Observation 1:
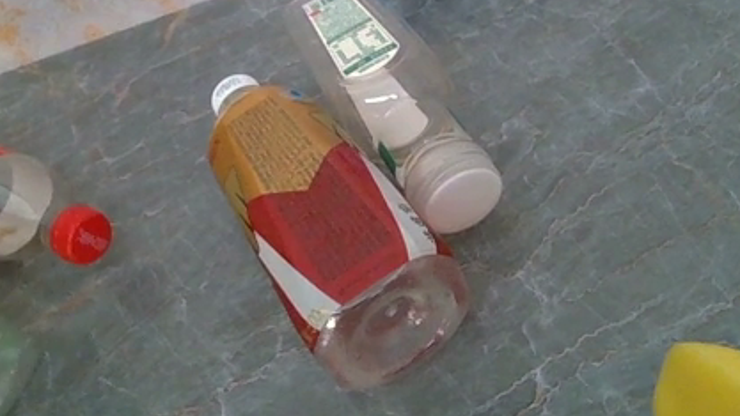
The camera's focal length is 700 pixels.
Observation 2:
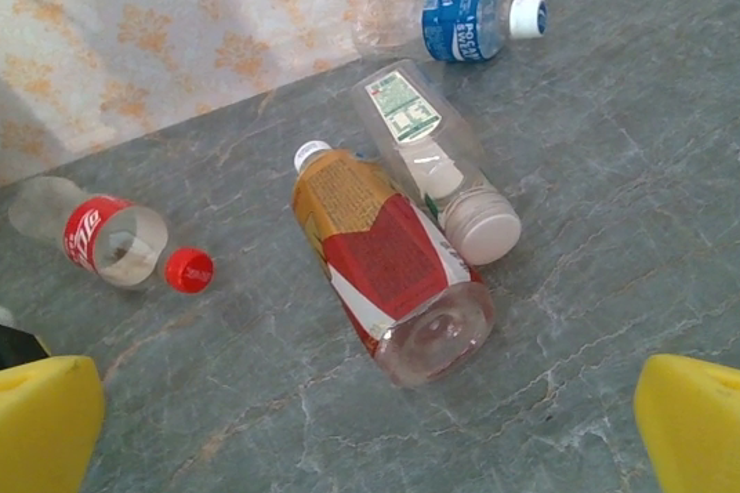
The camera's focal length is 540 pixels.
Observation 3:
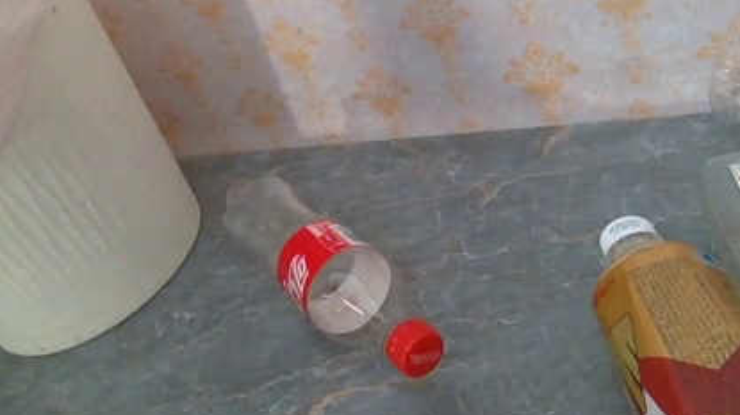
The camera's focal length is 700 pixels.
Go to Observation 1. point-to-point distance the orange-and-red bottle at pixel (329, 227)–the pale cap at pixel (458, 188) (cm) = 6.1
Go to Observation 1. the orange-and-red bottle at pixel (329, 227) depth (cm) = 27.3
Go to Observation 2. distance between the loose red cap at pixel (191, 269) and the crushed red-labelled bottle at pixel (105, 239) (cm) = 7.5
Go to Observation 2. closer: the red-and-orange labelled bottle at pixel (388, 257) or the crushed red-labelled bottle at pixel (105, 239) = red-and-orange labelled bottle
